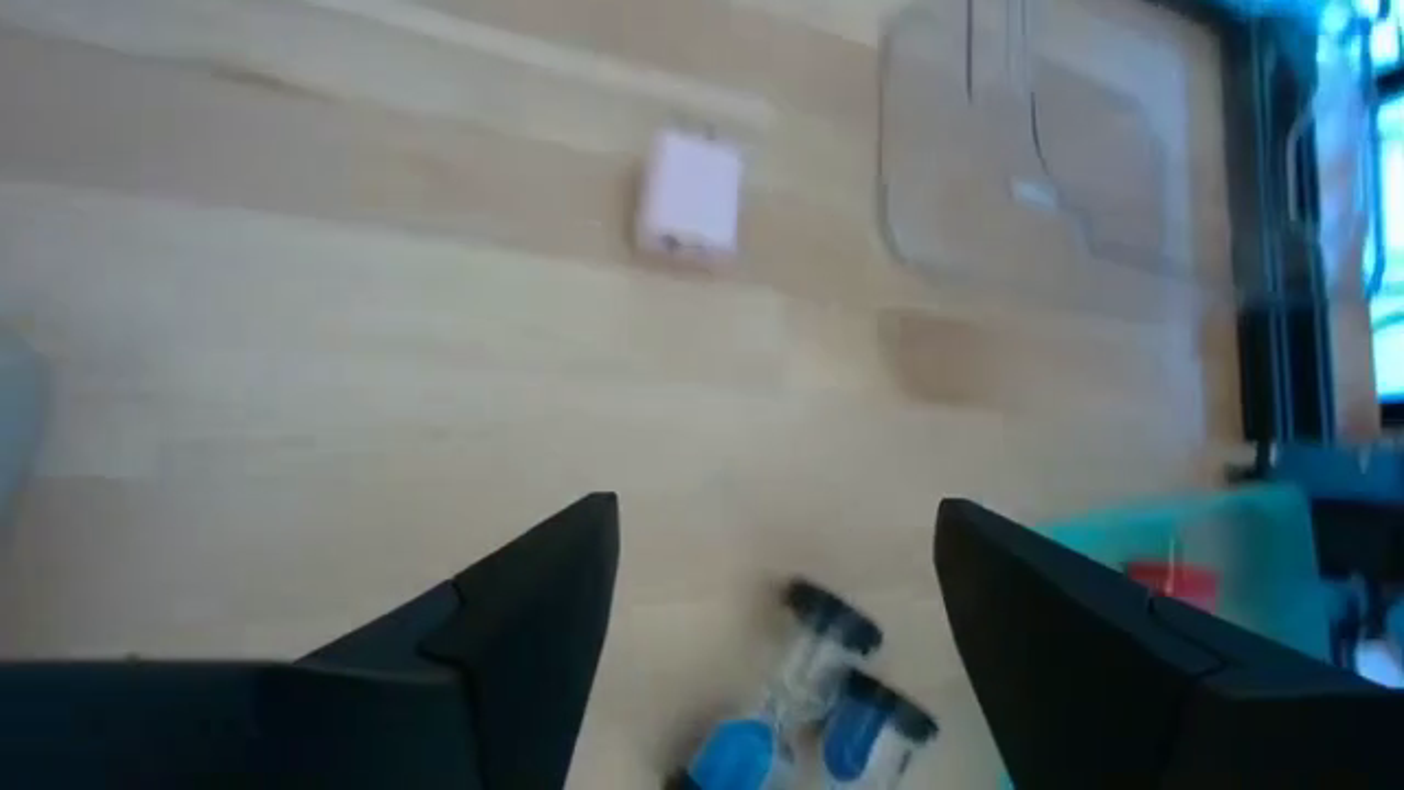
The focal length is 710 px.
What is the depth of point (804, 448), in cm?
33.8
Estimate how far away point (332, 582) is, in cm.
25.2
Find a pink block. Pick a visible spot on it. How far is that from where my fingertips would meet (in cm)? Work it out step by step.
Where the fingertips would meet: pixel (774, 526), depth ≈ 11.0 cm
Pink block: pixel (692, 196), depth ≈ 29.4 cm
Ahead = object depth − fingertip depth = 29.4 − 11.0 = 18.4 cm
Right of the fingertips ≈ -1.7 cm
Down from the fingertips ≈ -10.4 cm
Straight-line distance = √(ahead² + right² + down²) = √(18.4² + (-1.7)² + (-10.4)²) = 21.2 cm
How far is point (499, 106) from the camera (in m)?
0.291
